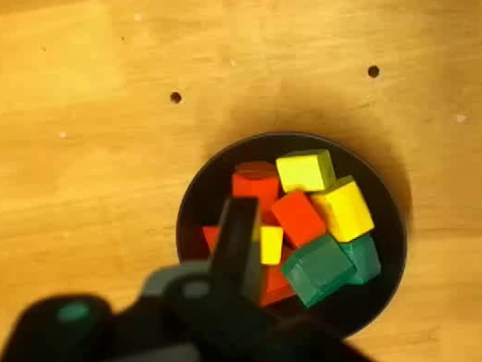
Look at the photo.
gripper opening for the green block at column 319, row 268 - 0.047 meters
